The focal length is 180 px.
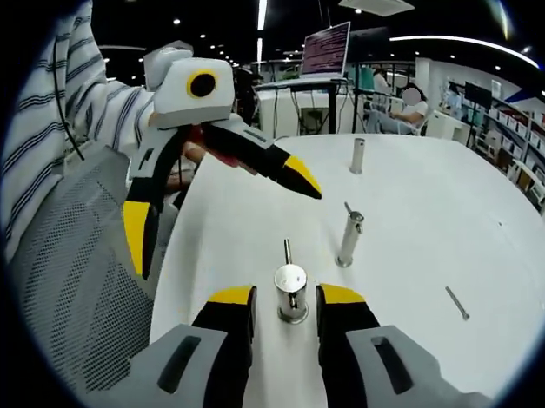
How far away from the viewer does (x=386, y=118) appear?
153.5cm

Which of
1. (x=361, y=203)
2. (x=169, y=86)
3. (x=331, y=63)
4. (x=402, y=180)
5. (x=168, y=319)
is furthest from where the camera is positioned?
(x=331, y=63)

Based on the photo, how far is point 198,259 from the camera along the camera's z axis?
19.2cm

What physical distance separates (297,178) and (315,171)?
0.174m

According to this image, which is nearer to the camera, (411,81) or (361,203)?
(361,203)

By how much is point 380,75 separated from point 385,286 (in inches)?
149.60

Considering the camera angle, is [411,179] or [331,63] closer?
[411,179]

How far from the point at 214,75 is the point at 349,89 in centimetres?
202.1

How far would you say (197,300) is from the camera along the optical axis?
150 mm

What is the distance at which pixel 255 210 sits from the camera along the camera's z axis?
0.831ft

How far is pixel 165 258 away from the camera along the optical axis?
19.5 centimetres

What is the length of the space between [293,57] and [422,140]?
5324mm

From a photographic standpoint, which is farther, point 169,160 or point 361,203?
point 361,203

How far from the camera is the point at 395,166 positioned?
0.326 m

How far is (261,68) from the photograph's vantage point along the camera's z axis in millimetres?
4232

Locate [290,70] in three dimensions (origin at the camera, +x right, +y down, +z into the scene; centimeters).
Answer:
(47.8, -381.2, 422.4)

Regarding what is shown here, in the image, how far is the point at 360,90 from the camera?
1.370 metres

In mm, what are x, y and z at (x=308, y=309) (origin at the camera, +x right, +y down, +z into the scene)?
(30, 91, 137)

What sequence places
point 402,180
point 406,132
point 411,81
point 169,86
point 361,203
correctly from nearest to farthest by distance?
point 169,86 < point 361,203 < point 402,180 < point 406,132 < point 411,81

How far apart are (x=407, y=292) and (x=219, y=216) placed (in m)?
0.248

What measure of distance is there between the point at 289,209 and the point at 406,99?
233.5cm

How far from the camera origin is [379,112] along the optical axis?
5.337 ft

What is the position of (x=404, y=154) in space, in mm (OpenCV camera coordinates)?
(346, -133, 380)
